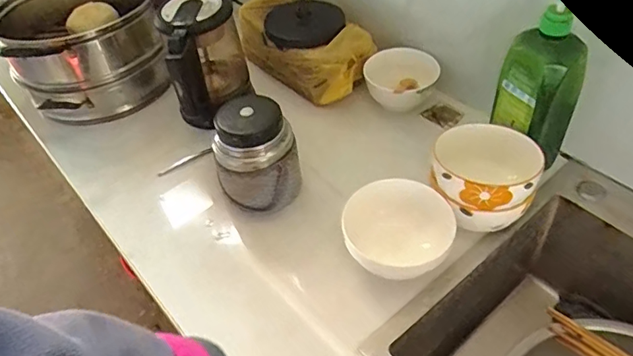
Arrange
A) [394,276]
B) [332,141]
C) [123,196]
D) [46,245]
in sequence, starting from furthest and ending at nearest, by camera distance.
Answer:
[46,245]
[332,141]
[123,196]
[394,276]

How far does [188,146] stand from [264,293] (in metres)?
0.311

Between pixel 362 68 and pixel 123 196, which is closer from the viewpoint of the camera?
pixel 123 196

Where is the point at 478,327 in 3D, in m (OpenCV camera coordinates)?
(0.247, 0.229, 0.774)

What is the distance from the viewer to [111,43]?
2.737ft

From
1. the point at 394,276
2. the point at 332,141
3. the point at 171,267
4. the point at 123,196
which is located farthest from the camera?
the point at 332,141

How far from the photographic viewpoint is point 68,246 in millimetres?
1585

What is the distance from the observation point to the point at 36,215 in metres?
1.677

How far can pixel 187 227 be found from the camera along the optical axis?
28.93 inches

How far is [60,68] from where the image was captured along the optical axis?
0.831 meters

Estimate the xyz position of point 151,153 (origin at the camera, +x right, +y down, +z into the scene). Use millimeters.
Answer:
(-274, -41, 840)

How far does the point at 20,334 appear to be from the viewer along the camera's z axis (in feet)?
0.873

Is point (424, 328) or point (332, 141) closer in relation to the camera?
point (424, 328)

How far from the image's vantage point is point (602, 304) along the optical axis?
753 mm

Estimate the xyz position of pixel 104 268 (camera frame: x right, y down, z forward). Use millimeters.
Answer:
(-637, 272, 1520)

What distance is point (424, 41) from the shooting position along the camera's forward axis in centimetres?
86.4

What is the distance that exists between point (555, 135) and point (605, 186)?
0.381 feet

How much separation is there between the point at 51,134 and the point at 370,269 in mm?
611

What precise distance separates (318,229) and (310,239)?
0.061 feet

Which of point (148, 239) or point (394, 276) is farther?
point (148, 239)

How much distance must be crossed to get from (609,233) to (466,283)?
211 mm

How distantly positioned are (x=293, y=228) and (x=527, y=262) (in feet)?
1.207

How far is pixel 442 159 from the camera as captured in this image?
0.681 metres
